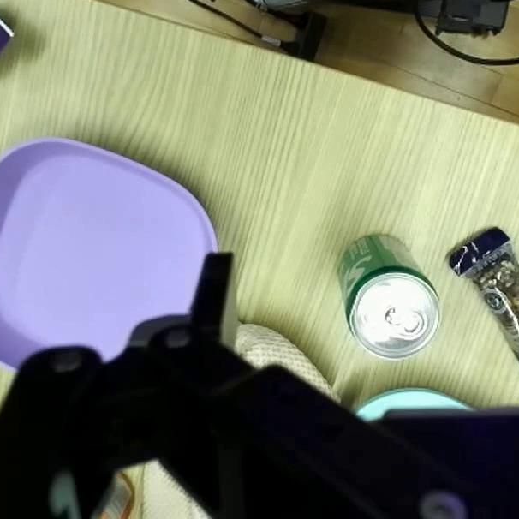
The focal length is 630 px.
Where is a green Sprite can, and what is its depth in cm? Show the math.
Location: (393, 307)
Endpoints: (348, 322), (420, 272)
Size in pixels = sqrt((420 - 348)^2 + (322 - 272)^2) = 88 px
Real size ≈ 5.2 cm
Depth = focal length * real size / size in pixels = 630 * 5.2 / 88 = 37.2 cm
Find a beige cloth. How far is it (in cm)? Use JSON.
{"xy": [264, 348], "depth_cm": 43.8}
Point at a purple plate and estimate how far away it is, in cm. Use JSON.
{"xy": [88, 237], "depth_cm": 47.9}
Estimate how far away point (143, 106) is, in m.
0.46
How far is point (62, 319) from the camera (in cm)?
49.0
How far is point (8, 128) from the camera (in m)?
0.47
